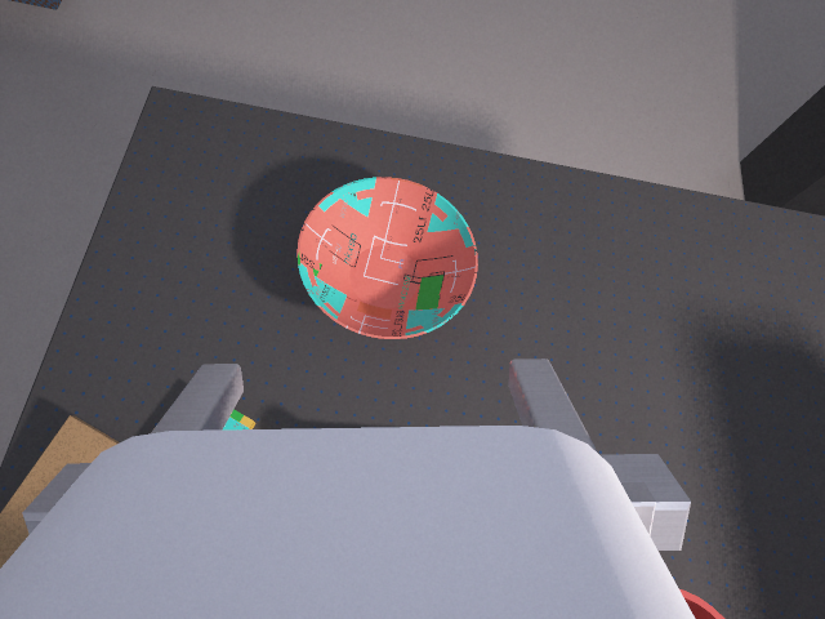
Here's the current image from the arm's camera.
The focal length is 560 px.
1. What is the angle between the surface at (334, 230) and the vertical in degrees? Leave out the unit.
44
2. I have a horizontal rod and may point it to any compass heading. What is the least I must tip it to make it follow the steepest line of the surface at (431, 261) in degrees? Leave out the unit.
44
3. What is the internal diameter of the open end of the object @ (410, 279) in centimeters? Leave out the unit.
11.9
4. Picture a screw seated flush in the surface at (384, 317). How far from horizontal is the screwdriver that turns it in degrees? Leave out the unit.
46
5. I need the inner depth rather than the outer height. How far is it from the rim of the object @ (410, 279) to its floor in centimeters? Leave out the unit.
3.7
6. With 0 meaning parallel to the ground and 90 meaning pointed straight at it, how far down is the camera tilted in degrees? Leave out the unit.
67
